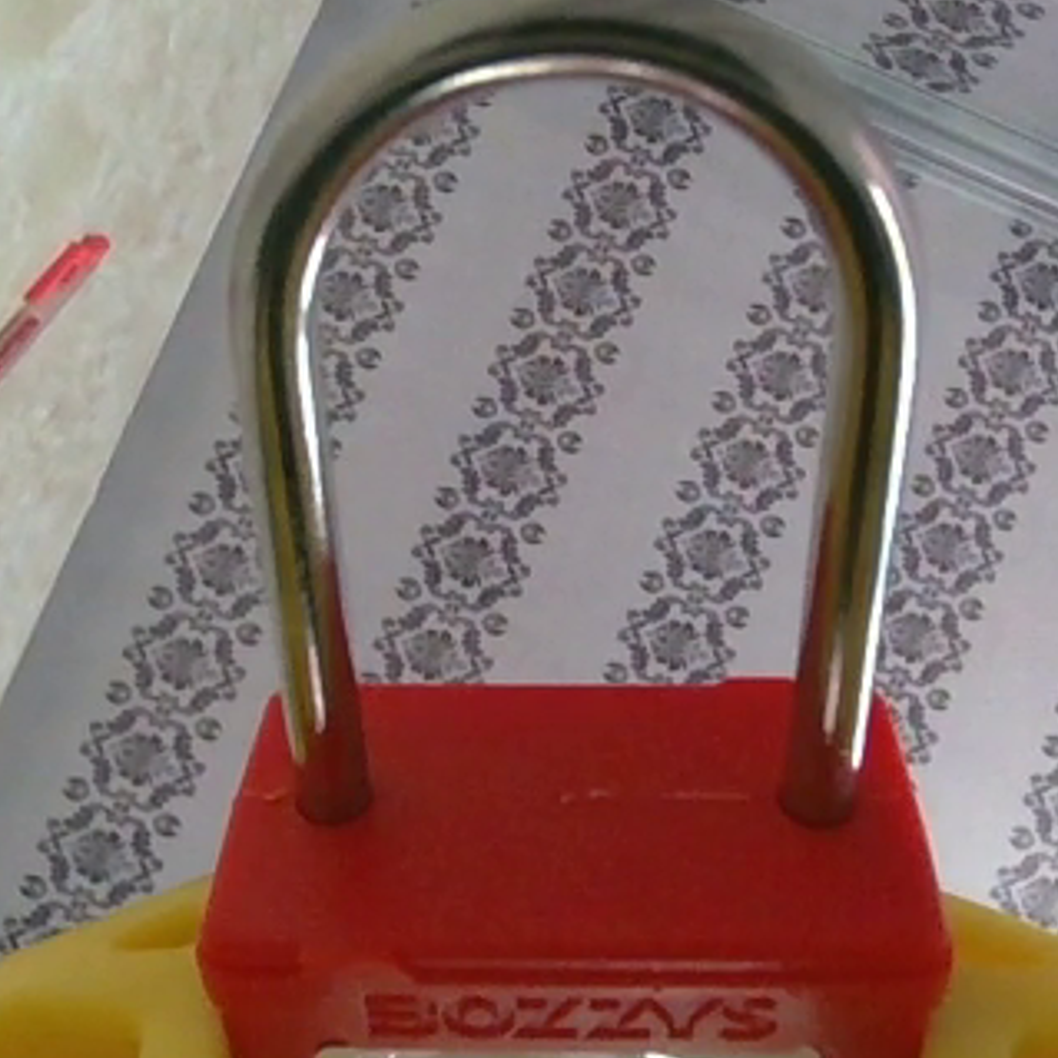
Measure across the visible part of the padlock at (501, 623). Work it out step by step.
Real size: about 3.6 cm
Opposite edges: (280, 623), (877, 623)
Size in the image = 877 - 280 = 597 px
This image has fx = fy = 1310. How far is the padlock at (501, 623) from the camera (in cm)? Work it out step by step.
Depth = focal length * real size / size in the image = 1310 * 3.6 / 597 = 7.9 cm
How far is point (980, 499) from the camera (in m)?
0.811
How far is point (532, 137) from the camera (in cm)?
81.0
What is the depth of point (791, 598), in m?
0.798
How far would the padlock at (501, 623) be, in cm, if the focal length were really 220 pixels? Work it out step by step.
Depth = focal length * real size / size in the image = 220 * 3.6 / 597 = 1.3 cm
